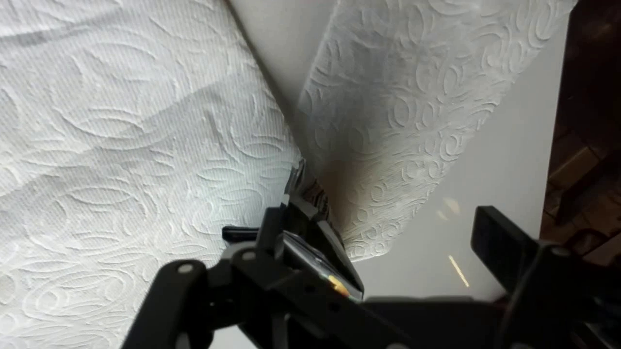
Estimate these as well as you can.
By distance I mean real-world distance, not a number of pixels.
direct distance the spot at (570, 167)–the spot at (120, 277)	254 cm.
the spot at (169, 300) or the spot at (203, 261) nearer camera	The spot at (169, 300).
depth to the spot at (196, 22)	15 cm.
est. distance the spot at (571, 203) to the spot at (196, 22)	250 cm.
